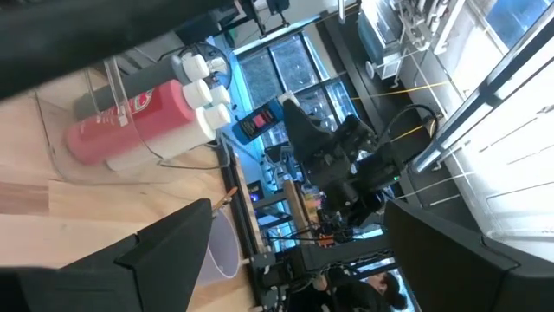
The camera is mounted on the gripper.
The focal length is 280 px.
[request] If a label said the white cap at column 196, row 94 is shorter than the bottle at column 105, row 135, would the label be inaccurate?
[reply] No.
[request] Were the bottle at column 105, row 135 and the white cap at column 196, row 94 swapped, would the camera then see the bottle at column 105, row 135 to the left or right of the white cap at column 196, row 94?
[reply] Right.
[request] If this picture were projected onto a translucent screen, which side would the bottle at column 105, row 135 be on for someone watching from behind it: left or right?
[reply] Right.
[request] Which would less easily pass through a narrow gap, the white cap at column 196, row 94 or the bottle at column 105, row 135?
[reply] The bottle.
